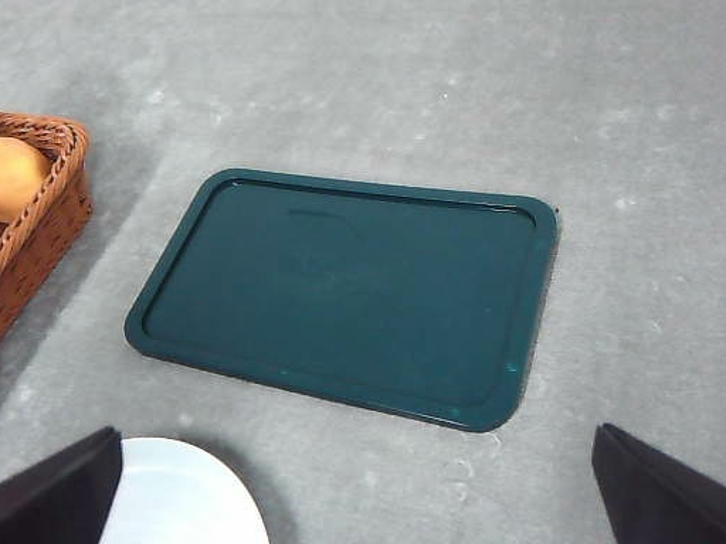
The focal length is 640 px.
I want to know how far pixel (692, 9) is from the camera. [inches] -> around 19.8 in
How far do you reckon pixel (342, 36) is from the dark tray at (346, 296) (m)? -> around 0.282 m
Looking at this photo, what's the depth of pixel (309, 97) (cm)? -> around 54.4 cm
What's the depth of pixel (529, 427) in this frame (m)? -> around 0.346 m
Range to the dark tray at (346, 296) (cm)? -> around 41.6 cm
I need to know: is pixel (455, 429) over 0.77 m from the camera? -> no
